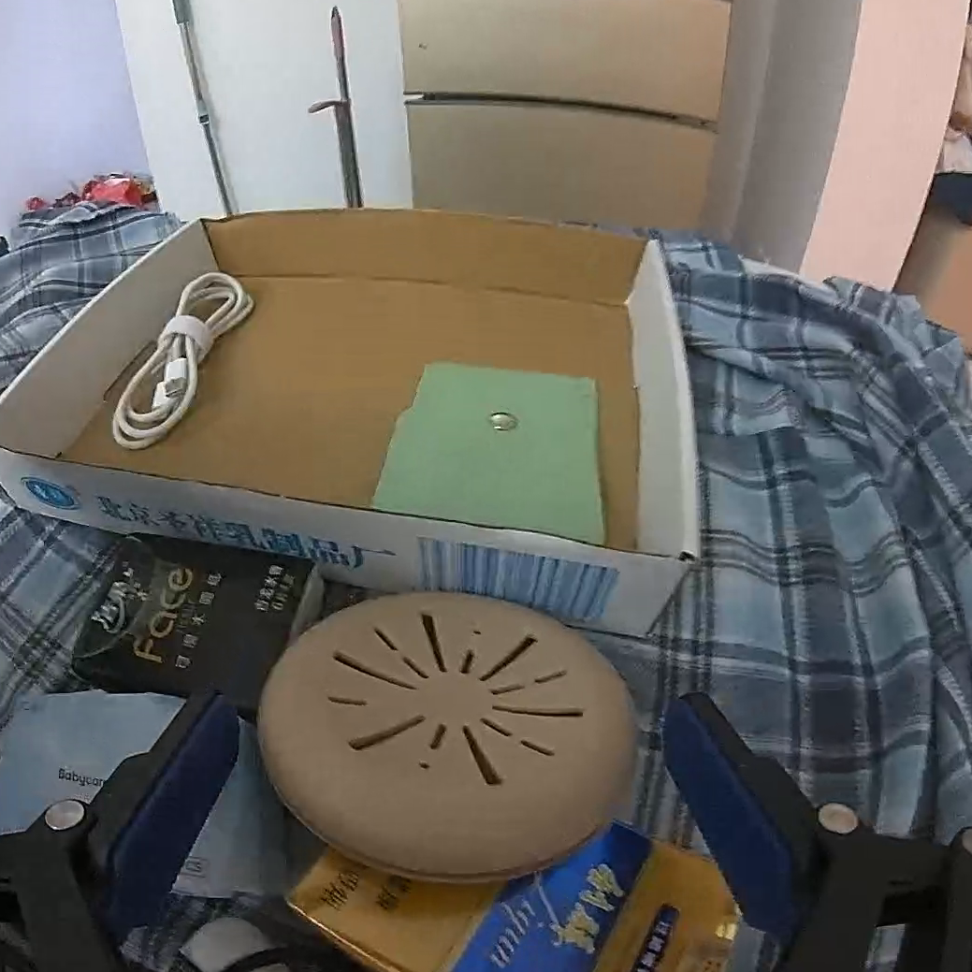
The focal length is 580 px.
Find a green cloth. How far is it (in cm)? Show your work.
Location: (456, 468)
Edges: (395, 430), (597, 462)
Size in the image = √((597 − 395)² + (462 − 430)²) = 205 px
Actual size ≈ 7.0 cm
Distance = focal length × actual size ÷ size in the image = 580 × 7.0 ÷ 205 = 19.8 cm
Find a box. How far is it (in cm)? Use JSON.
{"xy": [362, 295], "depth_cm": 26.8}
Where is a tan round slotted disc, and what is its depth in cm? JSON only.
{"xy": [440, 733], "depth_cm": 10.7}
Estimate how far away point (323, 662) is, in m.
0.118
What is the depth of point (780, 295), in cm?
23.2
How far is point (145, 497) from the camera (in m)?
0.150
